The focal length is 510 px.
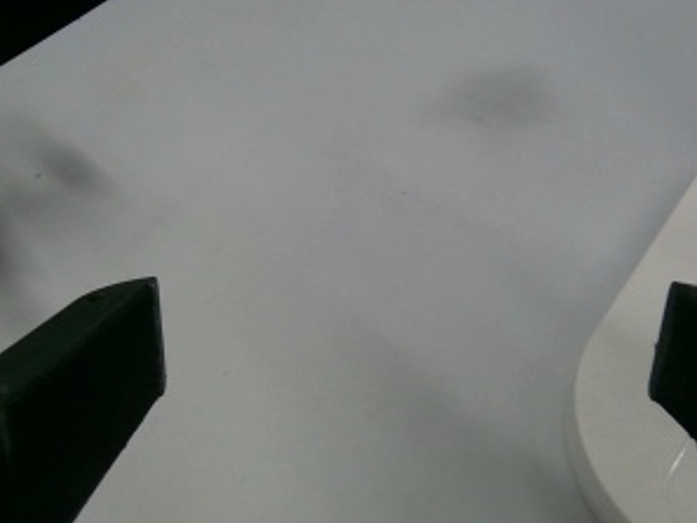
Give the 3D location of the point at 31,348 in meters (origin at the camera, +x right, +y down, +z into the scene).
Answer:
(-0.042, 0.011, 0.068)

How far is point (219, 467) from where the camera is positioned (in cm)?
21.3

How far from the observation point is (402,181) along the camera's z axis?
0.277 meters

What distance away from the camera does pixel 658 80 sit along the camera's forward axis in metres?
0.274

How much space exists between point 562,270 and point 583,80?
130 millimetres

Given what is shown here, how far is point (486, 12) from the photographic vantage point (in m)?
0.346

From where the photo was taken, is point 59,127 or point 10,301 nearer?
point 10,301

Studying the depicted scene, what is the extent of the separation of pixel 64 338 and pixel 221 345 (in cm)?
18.1

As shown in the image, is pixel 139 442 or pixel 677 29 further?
pixel 677 29

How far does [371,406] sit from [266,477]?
0.167ft

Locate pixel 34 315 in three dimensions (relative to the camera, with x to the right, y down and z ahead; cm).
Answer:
(-17.5, 3.0, 28.6)

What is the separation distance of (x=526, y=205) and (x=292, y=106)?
17.0 cm

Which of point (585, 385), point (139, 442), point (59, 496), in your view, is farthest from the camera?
point (139, 442)

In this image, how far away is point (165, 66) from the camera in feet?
1.325

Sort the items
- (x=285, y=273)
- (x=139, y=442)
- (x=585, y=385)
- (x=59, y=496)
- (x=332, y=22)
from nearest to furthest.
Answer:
1. (x=59, y=496)
2. (x=585, y=385)
3. (x=139, y=442)
4. (x=285, y=273)
5. (x=332, y=22)

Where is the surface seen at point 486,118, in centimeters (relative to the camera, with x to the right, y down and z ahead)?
(7.9, -8.2, 28.9)

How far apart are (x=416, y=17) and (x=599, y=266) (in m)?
0.234

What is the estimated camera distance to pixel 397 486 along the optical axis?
0.192 m

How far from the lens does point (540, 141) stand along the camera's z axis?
26.9 centimetres

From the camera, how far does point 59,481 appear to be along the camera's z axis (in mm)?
64

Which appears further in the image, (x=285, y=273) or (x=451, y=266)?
(x=285, y=273)

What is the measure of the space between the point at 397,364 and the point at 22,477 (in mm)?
173

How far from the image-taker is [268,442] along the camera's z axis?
21.4cm
